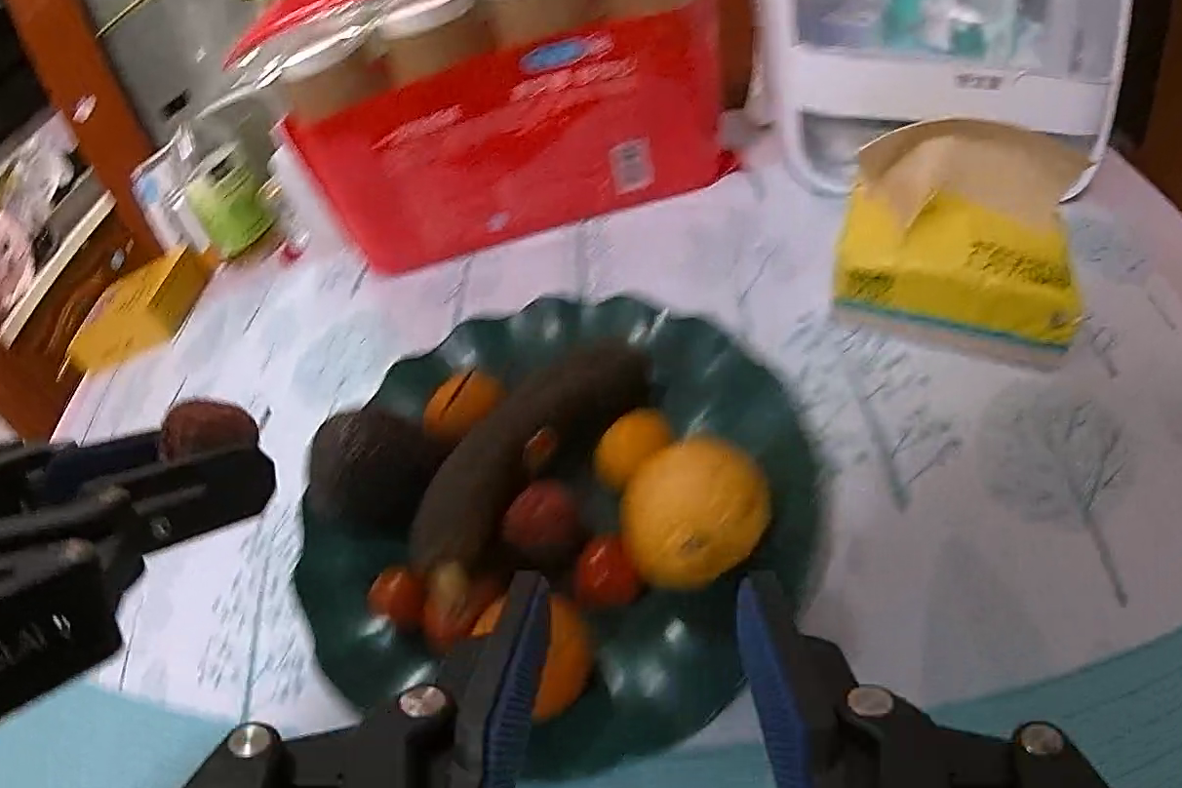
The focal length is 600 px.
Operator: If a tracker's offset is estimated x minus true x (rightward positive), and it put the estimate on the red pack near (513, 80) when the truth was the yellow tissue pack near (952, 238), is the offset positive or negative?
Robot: negative
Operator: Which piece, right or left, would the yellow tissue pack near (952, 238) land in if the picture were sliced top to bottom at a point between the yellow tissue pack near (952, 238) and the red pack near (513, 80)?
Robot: right
